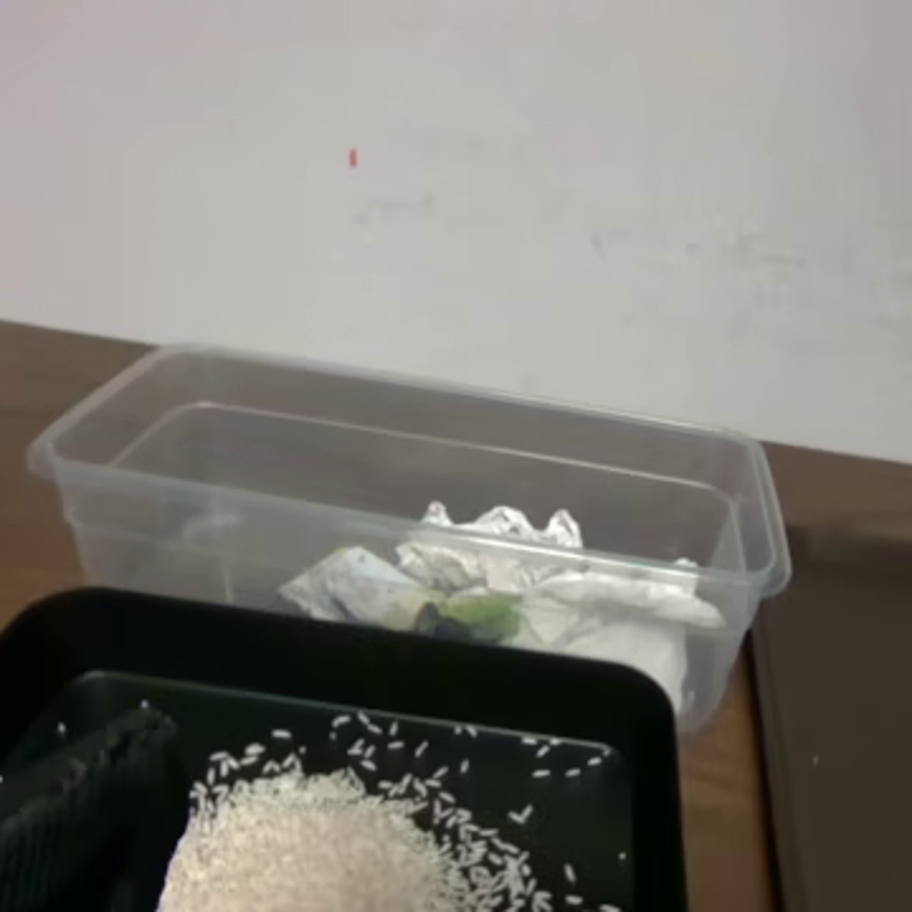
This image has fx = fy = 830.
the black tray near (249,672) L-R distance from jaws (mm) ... left by 136
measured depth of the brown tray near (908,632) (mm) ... 461
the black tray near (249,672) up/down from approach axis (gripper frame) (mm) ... down by 174
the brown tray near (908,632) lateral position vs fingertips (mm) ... right by 198
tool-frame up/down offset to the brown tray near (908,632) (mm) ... down by 219
